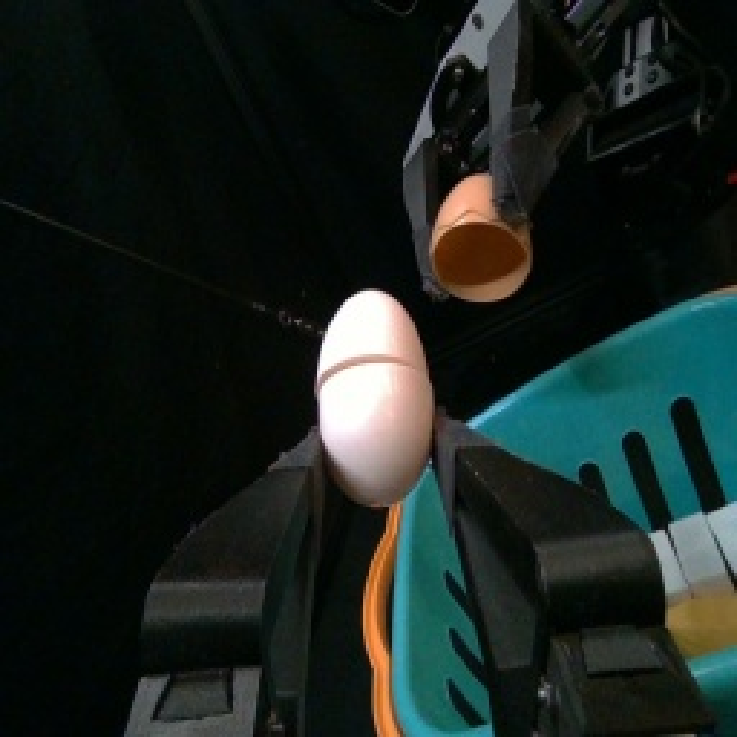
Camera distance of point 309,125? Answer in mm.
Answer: about 733 mm
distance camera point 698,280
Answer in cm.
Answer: about 40.0 cm
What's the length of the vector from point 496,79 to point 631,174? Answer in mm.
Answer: about 288 mm
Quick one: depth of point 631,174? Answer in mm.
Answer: about 414 mm
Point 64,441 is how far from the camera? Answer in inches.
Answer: about 16.4 in
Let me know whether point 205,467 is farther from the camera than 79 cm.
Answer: no
